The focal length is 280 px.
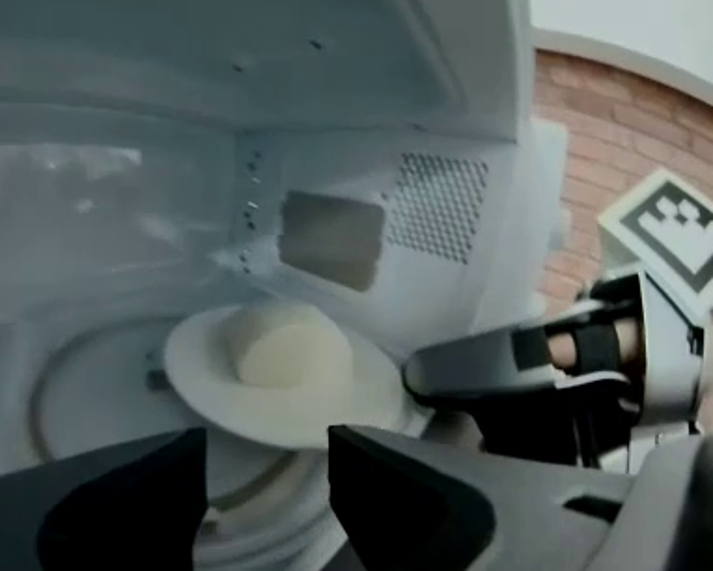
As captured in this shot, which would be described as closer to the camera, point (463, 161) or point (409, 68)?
point (409, 68)

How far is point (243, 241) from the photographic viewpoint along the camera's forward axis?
11.45 inches

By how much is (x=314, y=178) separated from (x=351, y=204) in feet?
0.146

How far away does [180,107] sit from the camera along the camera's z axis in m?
0.179

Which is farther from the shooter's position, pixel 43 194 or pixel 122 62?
pixel 43 194

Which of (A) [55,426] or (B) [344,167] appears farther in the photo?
(B) [344,167]

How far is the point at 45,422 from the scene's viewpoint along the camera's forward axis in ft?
0.223

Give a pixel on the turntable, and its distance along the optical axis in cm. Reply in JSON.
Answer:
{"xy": [84, 394], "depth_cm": 9.2}

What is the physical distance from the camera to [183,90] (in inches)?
6.05

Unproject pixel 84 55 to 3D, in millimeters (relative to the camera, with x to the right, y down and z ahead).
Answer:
(-138, -135, 80)

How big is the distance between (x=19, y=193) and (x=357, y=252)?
278mm

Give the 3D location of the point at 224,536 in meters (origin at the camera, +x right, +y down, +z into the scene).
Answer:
(-0.040, 0.092, 0.073)

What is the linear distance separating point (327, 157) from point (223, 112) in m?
0.101

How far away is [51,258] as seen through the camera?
142 millimetres

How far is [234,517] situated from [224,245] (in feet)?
0.923

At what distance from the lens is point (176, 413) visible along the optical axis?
0.366ft

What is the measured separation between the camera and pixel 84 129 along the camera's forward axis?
13.6 cm

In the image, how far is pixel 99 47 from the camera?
80 millimetres
